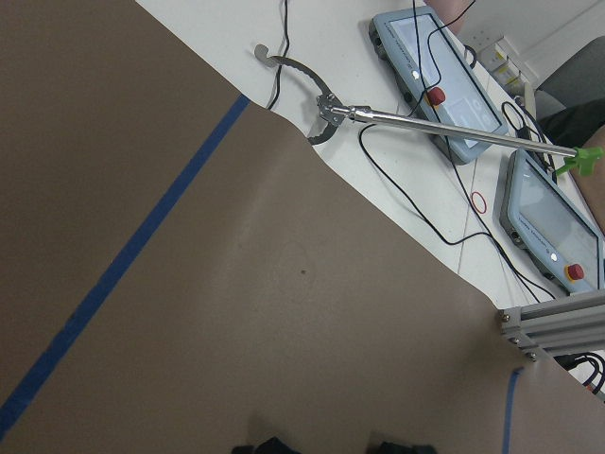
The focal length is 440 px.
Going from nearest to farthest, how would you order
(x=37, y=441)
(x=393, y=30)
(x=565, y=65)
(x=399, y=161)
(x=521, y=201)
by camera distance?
(x=37, y=441)
(x=399, y=161)
(x=393, y=30)
(x=521, y=201)
(x=565, y=65)

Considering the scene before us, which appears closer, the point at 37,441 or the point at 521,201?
the point at 37,441

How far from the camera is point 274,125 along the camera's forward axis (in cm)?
39.9

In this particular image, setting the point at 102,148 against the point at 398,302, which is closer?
the point at 102,148

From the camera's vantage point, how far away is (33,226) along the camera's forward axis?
260 mm

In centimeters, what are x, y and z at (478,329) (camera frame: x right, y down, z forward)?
(18.9, 10.7, 47.2)

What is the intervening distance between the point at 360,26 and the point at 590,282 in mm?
659

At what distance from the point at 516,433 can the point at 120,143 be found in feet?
1.52

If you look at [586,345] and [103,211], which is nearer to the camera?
[103,211]

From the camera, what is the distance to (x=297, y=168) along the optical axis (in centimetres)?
39.9

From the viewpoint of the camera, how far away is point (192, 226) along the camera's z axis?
320 millimetres

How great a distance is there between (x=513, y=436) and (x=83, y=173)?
0.47 m

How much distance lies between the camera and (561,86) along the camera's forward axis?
1.54 metres

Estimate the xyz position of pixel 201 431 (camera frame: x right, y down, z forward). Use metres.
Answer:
(-0.063, 0.126, 0.274)

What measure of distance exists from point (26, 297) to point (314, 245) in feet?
0.70

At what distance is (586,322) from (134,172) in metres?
0.43

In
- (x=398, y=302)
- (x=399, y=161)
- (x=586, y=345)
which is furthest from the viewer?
(x=399, y=161)

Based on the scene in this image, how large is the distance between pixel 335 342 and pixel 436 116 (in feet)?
1.66

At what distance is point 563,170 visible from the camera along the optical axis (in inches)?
38.37

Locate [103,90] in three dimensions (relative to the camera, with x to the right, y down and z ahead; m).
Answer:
(-0.144, -0.100, 0.316)

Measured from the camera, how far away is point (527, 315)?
1.557 feet

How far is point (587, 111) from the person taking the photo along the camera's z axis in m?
1.36

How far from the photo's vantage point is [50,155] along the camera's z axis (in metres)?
0.28
